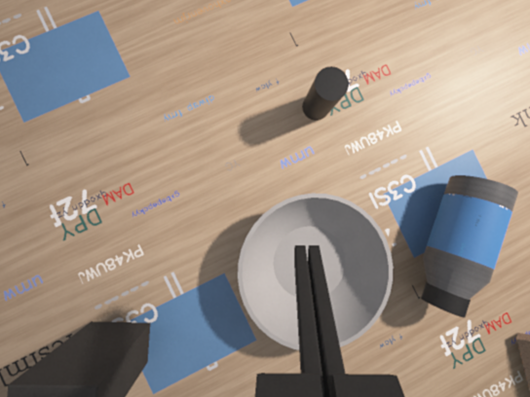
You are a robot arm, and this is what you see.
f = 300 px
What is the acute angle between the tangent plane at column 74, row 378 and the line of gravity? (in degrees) 0°
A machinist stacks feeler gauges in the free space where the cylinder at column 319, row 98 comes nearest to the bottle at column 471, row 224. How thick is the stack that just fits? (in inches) 4.2 in
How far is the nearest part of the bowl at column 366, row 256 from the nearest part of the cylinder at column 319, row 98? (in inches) 2.4 in
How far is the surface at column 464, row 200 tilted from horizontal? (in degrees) 55°
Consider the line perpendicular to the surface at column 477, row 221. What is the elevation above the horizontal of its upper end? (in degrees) 65°
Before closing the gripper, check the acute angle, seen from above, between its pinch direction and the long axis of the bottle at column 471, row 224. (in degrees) 70°
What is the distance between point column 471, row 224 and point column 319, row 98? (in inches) 5.4 in
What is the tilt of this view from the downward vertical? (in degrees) 2°
